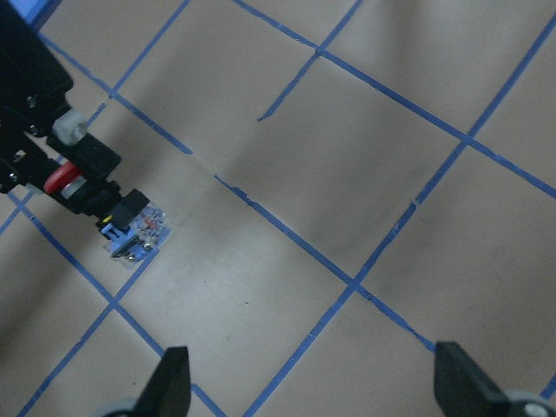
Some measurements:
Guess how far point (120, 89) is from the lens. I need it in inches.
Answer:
26.0
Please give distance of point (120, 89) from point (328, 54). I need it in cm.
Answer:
34.1
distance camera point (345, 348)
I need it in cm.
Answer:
50.5
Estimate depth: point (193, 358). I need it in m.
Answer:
0.544
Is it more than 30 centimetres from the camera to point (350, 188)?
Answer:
yes
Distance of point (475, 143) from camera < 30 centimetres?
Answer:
no
